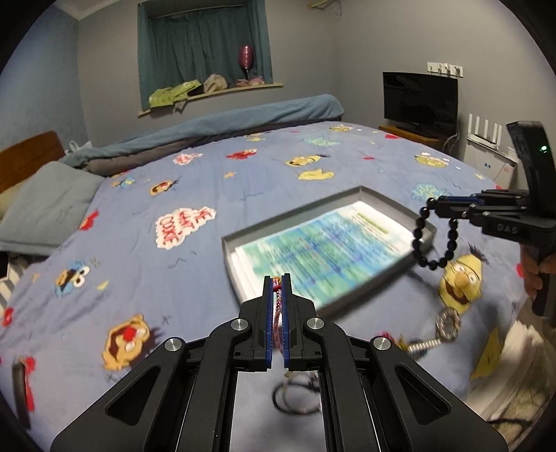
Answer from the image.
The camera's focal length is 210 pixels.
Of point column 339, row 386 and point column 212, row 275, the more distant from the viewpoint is point column 212, row 275.
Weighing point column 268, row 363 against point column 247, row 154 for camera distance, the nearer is point column 268, row 363.
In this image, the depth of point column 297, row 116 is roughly 117.3 cm.
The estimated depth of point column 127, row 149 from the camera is 91.7 cm.
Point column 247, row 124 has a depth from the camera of 112.7 cm.
